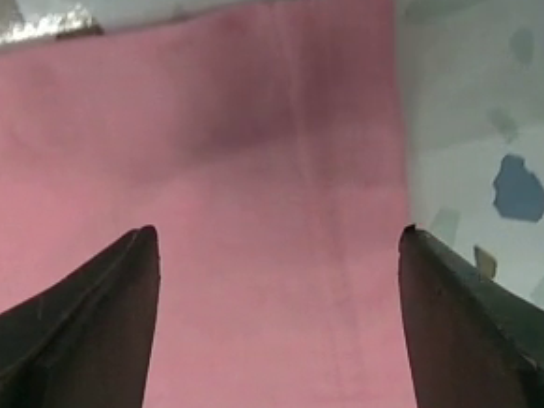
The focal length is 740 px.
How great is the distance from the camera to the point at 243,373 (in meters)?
0.21

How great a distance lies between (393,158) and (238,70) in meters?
0.04

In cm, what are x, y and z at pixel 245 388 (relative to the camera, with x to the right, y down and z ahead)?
(-0.7, 5.3, 21.5)

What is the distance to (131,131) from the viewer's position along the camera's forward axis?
0.532 feet

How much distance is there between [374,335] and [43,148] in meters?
0.10

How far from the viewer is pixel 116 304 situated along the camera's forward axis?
113mm

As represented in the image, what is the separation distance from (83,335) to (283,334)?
11.2 cm

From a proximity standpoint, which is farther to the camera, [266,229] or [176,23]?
[266,229]

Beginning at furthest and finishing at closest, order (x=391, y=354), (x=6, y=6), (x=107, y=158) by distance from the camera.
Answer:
(x=391, y=354), (x=107, y=158), (x=6, y=6)

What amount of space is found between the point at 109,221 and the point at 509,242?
0.10 meters

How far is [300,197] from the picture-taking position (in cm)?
17.5

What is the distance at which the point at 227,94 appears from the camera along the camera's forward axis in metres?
0.16

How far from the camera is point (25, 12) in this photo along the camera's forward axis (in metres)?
0.14

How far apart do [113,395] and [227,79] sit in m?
0.07

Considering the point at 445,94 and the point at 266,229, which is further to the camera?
the point at 266,229

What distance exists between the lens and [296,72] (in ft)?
0.51

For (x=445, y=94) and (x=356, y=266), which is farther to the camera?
(x=356, y=266)

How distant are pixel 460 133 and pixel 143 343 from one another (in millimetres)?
83

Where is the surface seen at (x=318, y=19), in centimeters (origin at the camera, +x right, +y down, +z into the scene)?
(0.9, -3.7, 14.7)

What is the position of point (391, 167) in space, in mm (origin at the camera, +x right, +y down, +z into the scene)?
(28, -9, 170)

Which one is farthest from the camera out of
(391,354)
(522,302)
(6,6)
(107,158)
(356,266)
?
(391,354)

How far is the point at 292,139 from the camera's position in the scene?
0.539 feet

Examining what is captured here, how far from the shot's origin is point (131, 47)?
0.492 ft
